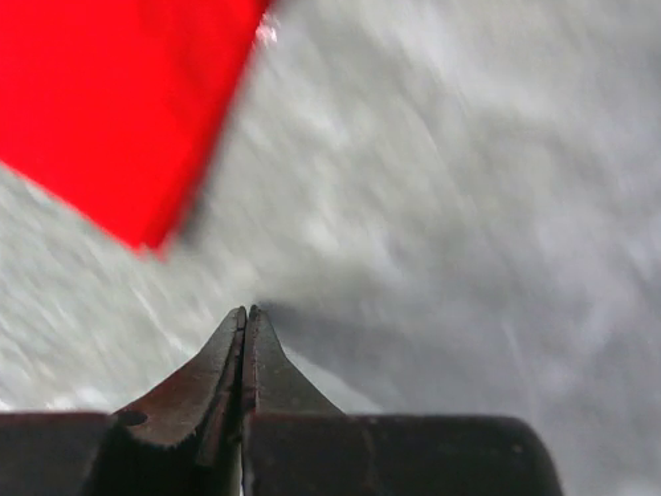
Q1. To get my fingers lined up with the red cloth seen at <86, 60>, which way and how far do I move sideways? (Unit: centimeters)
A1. left by 4.0 cm

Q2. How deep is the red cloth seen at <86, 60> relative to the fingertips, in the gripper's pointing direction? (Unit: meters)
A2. 0.039 m

